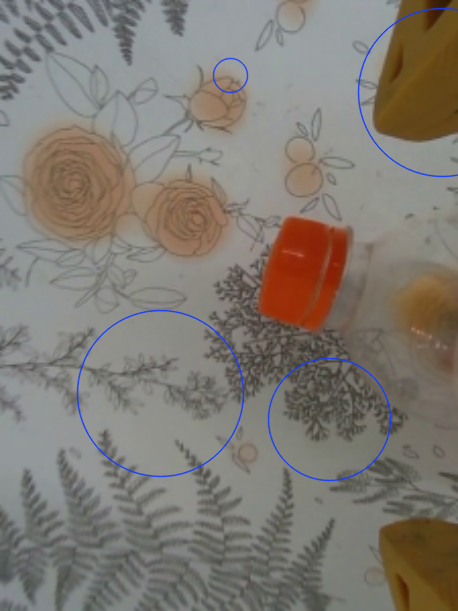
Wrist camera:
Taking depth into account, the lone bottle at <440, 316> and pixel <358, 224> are 43 millimetres apart.
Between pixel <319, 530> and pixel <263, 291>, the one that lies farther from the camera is pixel <319, 530>.
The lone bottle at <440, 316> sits 161 millimetres from the camera.
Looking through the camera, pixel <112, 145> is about 167 millimetres away.
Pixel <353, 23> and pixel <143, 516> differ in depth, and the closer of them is pixel <353, 23>.
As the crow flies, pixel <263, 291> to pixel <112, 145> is 81 millimetres.
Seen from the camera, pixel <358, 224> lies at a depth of 165 millimetres.
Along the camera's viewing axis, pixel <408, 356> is 163 millimetres out.
